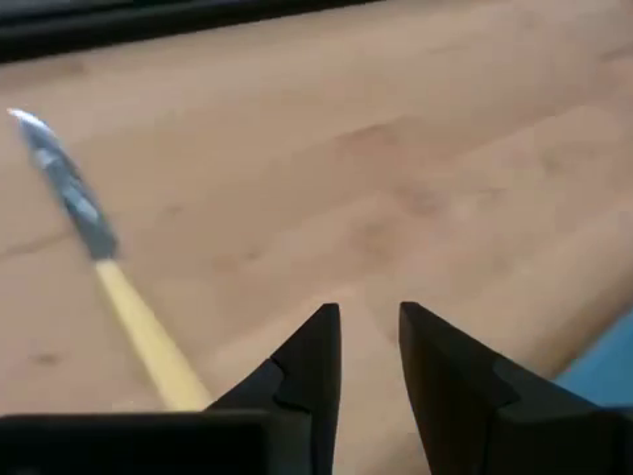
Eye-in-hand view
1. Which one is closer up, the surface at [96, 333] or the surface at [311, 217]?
the surface at [96, 333]
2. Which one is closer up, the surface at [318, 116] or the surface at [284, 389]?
the surface at [284, 389]
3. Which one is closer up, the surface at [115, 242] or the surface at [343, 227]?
the surface at [115, 242]
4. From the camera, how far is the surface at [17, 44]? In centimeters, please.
25.1 cm
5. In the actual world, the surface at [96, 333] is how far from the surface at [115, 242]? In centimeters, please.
4.8 cm
